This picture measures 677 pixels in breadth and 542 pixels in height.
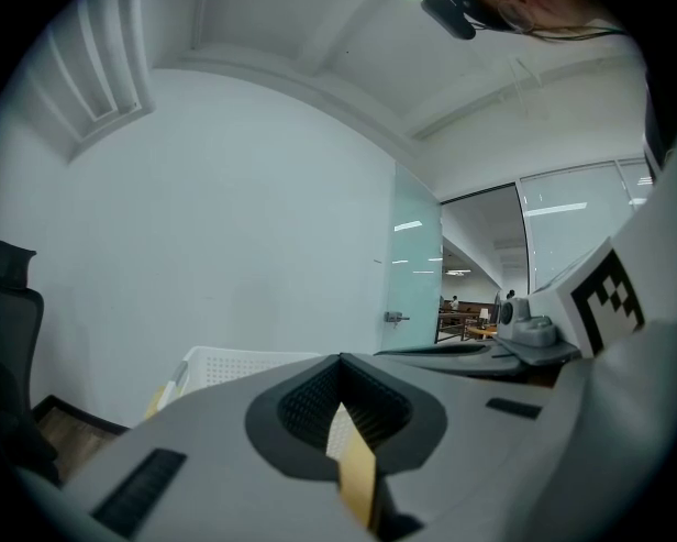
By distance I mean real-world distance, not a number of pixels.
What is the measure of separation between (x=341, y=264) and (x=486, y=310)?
10.506ft

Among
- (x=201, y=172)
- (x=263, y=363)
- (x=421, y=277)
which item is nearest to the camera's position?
(x=263, y=363)

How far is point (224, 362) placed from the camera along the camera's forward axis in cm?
35.6

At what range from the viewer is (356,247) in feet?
3.812

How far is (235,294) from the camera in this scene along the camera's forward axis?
75.7 centimetres

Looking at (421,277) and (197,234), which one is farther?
(421,277)

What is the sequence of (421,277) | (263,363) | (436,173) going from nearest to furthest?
(263,363), (421,277), (436,173)

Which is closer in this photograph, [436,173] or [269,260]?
[269,260]

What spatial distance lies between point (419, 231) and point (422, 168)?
1.247 meters

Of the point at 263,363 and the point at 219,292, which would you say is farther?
the point at 219,292

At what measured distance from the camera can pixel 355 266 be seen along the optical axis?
1.154 m

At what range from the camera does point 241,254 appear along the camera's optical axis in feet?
2.548

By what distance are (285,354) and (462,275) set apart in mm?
5893

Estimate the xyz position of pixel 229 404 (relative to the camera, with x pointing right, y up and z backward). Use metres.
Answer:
(-0.044, -0.053, -0.048)

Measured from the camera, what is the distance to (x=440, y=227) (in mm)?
1714

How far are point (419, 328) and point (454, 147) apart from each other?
7.657 feet

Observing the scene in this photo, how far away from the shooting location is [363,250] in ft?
3.909

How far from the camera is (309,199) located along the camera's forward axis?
38.55 inches

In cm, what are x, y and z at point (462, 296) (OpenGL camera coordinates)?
(394.1, -80.2, -451.9)

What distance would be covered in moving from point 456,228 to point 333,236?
8.570 ft

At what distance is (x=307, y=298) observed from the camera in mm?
963

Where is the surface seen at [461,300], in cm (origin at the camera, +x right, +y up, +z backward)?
(390.2, -94.2, -451.4)

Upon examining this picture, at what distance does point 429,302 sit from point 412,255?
0.533 meters
